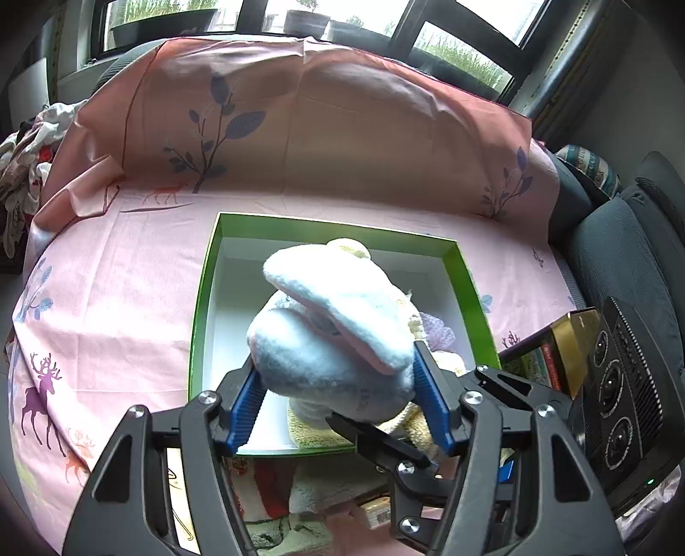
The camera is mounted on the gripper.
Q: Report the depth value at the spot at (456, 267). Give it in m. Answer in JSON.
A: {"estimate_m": 0.298}
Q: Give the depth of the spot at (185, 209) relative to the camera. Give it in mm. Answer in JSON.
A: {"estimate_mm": 292}
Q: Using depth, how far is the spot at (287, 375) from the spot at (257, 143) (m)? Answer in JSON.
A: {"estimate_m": 0.371}
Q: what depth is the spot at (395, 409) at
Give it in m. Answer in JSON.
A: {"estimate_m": 0.099}
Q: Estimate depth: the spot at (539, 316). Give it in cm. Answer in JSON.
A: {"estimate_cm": 40.1}
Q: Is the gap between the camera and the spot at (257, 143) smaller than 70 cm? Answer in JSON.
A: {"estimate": true}
